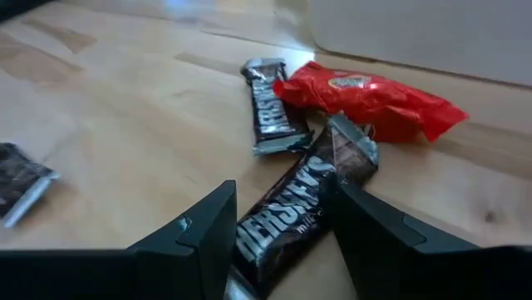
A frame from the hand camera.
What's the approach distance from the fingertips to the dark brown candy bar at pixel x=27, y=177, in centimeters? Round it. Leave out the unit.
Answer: 3
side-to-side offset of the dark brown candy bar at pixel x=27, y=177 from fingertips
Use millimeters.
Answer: left by 137
